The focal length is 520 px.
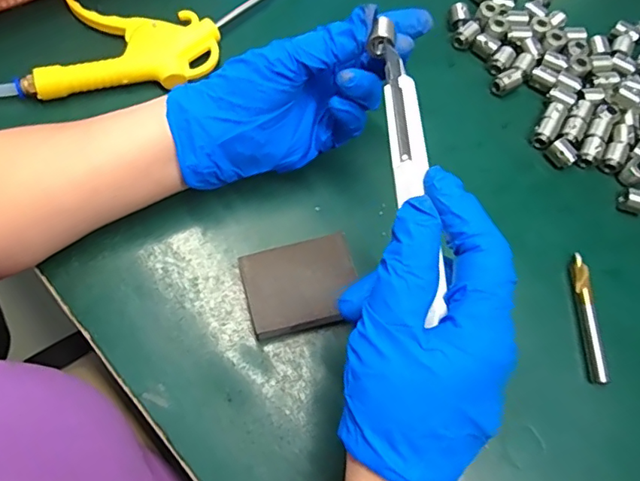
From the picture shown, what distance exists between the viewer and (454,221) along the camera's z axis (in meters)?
0.224

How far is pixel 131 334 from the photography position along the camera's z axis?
1.033 ft

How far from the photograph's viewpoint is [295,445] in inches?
11.90

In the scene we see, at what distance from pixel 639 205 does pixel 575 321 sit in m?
0.096

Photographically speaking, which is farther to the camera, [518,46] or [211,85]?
[518,46]

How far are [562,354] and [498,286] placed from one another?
0.161m

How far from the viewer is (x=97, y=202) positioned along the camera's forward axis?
30.3cm

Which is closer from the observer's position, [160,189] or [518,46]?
[160,189]

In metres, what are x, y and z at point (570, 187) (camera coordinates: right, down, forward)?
(0.177, -0.038, 0.379)

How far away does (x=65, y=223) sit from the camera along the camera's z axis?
301 millimetres

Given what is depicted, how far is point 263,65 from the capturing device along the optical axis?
0.931 feet

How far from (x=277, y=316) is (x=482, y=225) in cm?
13.6

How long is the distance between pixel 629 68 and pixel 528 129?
9.3 centimetres

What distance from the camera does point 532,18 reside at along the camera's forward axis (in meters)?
0.413

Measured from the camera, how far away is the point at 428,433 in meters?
0.211

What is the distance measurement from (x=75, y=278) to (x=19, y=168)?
0.080 m

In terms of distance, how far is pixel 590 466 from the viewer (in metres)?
0.315

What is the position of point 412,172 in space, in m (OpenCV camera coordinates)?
(0.042, -0.032, 0.242)

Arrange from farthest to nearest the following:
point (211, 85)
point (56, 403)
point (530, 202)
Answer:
point (530, 202)
point (211, 85)
point (56, 403)

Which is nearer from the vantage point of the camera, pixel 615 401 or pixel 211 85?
pixel 211 85

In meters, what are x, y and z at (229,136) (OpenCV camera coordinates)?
(-0.054, -0.061, 0.299)

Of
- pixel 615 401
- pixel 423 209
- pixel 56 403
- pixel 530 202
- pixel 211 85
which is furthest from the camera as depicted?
pixel 530 202

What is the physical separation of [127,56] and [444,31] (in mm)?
250
